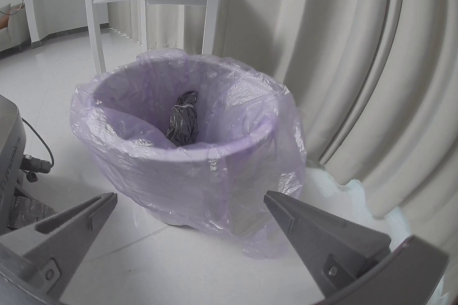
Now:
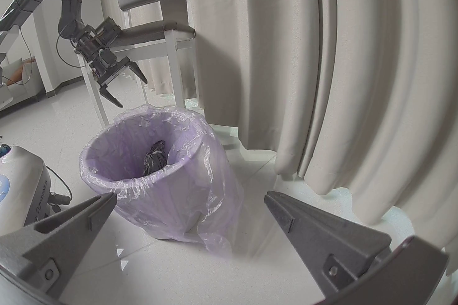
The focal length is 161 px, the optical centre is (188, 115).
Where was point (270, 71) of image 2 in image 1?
[315, 47]
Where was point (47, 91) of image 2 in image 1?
[33, 41]
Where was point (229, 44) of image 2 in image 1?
[267, 9]
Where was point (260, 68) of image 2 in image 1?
[307, 41]
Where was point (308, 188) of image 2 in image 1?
[328, 177]
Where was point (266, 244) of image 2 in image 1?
hidden
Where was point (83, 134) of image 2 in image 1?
[70, 88]
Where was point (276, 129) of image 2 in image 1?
[302, 111]
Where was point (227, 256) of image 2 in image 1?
[253, 245]
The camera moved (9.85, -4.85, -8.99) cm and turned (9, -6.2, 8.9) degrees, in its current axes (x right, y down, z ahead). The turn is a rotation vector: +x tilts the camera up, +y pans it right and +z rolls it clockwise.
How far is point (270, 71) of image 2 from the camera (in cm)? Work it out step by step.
Match in image 1: (315, 47)
Lens distortion: too large to triangulate
Estimated depth ≈ 39.0 cm
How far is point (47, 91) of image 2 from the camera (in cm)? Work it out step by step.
Match in image 1: (33, 41)
Lens distortion: too large to triangulate
Estimated depth ≈ 194.7 cm
